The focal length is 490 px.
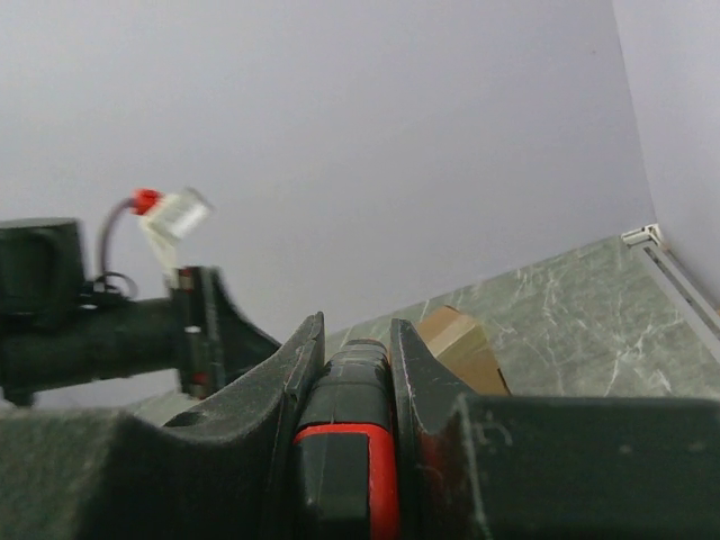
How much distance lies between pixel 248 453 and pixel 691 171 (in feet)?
2.129

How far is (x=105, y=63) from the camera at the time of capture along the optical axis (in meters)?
0.701

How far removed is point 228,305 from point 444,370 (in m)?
0.274

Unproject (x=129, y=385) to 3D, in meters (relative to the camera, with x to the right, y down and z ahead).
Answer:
(-0.477, 0.240, 1.032)

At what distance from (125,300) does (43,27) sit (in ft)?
1.787

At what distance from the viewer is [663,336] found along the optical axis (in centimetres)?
56.6

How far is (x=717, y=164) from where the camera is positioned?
486mm

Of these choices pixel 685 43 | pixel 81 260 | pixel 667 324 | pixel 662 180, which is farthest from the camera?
pixel 662 180

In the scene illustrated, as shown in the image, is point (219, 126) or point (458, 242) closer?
point (219, 126)

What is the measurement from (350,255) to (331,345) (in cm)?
17.1

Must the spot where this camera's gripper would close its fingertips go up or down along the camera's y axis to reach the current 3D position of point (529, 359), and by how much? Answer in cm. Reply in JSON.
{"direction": "down", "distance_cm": 10.0}

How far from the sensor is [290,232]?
815 millimetres

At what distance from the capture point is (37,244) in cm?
31.9

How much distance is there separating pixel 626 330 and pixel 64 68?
84.8 centimetres

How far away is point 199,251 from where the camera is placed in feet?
2.792

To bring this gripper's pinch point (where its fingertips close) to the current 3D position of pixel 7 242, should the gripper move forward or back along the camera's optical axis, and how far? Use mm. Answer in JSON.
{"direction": "forward", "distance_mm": 165}

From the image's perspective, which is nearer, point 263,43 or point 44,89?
point 263,43

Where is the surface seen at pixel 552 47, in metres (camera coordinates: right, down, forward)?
(0.256, -0.295, 0.631)

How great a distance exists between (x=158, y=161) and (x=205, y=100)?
0.131m

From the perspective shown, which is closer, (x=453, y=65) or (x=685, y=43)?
(x=685, y=43)

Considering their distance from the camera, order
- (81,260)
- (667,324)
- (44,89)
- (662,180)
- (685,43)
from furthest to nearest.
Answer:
(44,89) → (662,180) → (667,324) → (685,43) → (81,260)

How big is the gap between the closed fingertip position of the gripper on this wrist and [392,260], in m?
0.678

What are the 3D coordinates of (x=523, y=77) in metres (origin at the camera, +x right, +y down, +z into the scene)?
(0.224, -0.264, 0.654)

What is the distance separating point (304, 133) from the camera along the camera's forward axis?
726mm

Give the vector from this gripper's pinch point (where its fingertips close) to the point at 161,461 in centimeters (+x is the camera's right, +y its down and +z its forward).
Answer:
(-1.8, -0.1, -10.6)

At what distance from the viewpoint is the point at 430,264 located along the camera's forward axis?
823mm

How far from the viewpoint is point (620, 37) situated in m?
0.617
